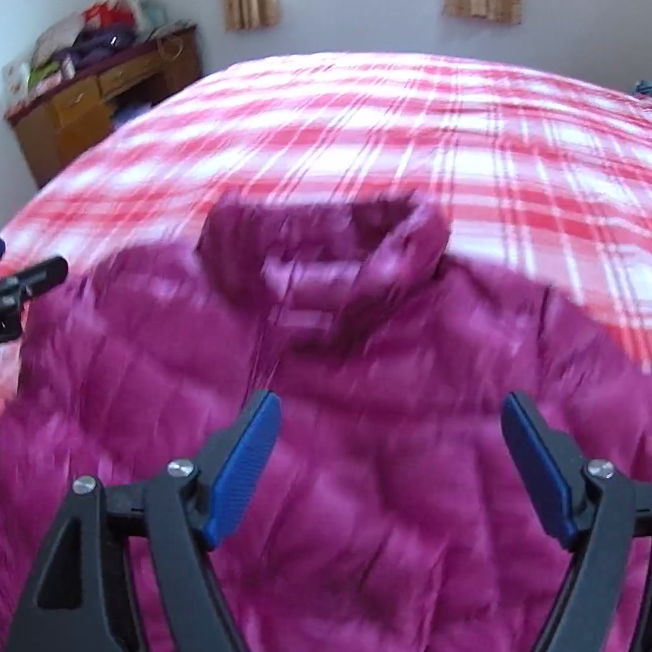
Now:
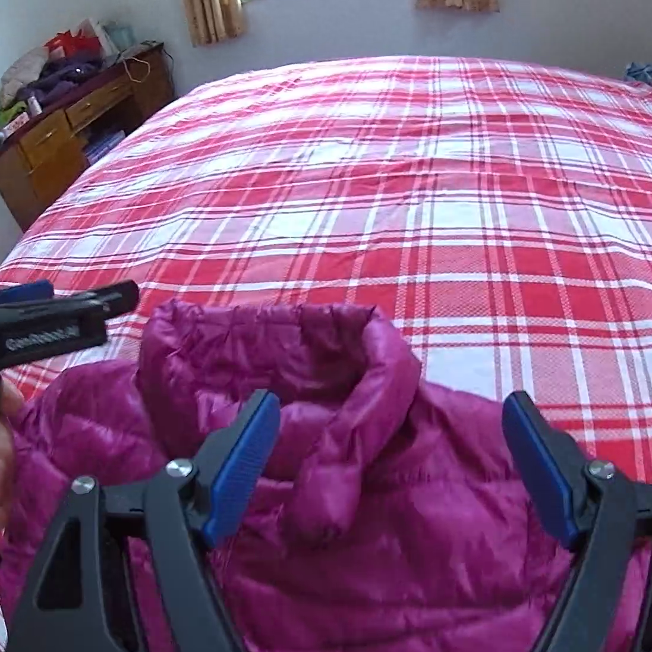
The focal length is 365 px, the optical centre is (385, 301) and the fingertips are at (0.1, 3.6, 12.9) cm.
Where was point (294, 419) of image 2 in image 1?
[340, 275]
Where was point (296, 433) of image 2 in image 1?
[343, 282]
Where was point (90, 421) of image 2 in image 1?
[148, 275]
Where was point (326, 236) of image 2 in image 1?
[361, 178]
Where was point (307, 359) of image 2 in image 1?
[353, 237]
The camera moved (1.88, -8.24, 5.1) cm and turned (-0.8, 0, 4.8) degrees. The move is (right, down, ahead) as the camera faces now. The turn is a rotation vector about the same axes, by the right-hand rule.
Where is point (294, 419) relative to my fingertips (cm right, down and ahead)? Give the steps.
Match in image 1: (340, 275)
Lens distortion: small
Corrected for the turn = (340, 275) rotated by (0.8, 0, -4.8) degrees = (338, 274)
Parallax in y = 274 − 419 = -145 px
Pixels from centre = 274 − 301 = -27 px
Depth = (focal length × move down − pixels from centre × move ahead) / parallax = (365 × (-8.24) − (-27) × 5.1) / (-145) = (-3007.6 − (-137.7)) / (-145) = -2869.9 / (-145) = 19.8 cm
Right of the camera ≈ -5.3 cm
Down from the camera ≈ 6.9 cm
From the fingertips = (right, down, depth) − fingertips = (-5.3, 6.9, 19.8) − (0.1, 3.6, 12.9) = (-5.4, 3.3, 6.9) cm
Between the fingers? no
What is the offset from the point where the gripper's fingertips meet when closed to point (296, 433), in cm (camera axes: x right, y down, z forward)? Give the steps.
Match in image 1: (343, 282)
Lens distortion: small
Corrected for the turn = (343, 282) rotated by (0.8, 0, -4.8) degrees = (341, 280)
Parallax in y = 280 − 433 = -153 px
Pixels from centre = 280 − 301 = -21 px
Depth = (focal length × move down − pixels from centre × move ahead) / parallax = (365 × (-8.24) − (-21) × 5.1) / (-153) = (-3007.6 − (-107.1)) / (-153) = -2900.5 / (-153) = 19.0 cm
Right of the camera ≈ -5.0 cm
Down from the camera ≈ 7.4 cm
From the fingertips = (right, down, depth) − fingertips = (-5.0, 7.4, 19.0) − (0.1, 3.6, 12.9) = (-5.1, 3.8, 6.1) cm
Between the fingers? no
